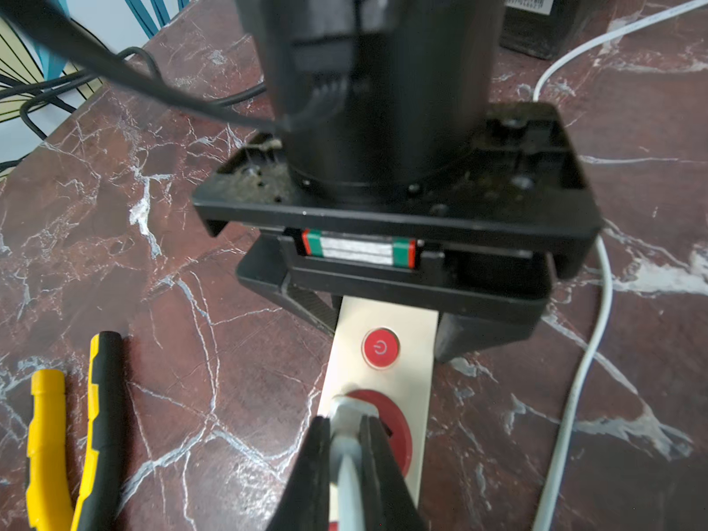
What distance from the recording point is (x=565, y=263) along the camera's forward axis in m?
0.063

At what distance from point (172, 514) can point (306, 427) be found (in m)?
0.083

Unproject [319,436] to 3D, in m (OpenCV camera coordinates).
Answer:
(-0.010, 0.044, 0.082)

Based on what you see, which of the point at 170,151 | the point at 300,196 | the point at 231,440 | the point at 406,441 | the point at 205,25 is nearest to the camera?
the point at 300,196

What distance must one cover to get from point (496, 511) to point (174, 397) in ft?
0.586

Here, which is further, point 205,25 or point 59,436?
point 205,25

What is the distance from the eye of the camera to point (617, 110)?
0.183 m

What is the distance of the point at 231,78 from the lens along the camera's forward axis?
292 millimetres

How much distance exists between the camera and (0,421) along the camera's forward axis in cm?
20.3

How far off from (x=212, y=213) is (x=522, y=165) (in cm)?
8.5

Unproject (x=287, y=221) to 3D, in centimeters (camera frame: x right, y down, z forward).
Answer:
(-1.7, -1.1, 7.6)

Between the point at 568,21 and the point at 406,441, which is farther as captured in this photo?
the point at 568,21

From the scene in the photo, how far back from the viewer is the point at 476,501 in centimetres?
13.0

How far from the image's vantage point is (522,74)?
0.210m

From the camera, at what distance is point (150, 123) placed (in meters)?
0.298

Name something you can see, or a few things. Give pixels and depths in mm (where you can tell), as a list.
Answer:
- round red button (381,348): 134 mm
- little white plug (343,409): 103 mm
- thin floppy white cable (593,346)

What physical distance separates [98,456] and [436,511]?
17.9cm

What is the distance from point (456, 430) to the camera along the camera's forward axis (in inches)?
5.56
